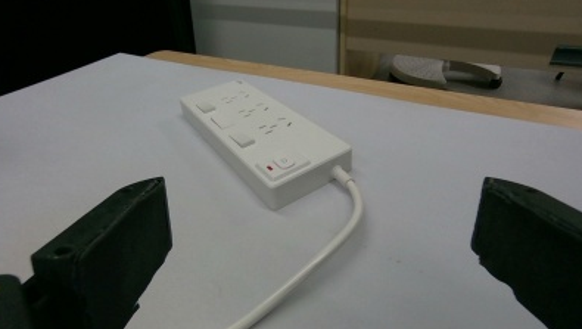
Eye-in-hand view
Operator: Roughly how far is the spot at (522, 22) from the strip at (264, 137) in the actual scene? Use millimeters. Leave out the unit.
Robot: 1311
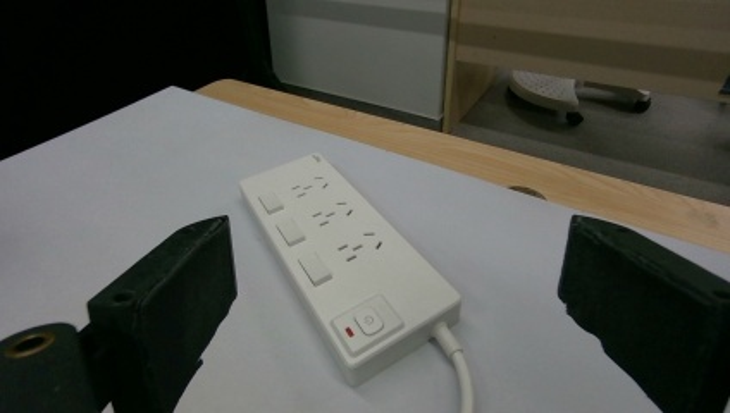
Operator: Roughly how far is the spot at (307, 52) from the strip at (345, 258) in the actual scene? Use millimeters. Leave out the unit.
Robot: 1671
